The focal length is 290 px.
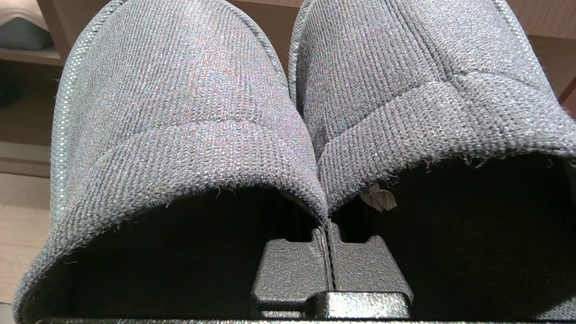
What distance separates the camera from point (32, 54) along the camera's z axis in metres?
0.708

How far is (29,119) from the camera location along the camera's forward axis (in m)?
1.076

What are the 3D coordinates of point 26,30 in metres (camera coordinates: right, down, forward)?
(-0.624, -0.316, 0.693)

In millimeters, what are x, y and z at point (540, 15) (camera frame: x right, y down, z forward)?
(520, -297, 579)

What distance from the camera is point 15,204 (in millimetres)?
884

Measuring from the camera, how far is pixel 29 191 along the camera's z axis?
0.925 metres

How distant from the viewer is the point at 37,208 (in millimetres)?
881

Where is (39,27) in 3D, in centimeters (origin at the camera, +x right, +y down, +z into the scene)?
(-60.1, -32.8, 70.3)

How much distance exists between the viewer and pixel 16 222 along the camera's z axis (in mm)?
836

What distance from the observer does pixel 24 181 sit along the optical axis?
0.952 meters

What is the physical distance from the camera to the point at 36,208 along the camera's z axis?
0.881m

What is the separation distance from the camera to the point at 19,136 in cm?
100.1
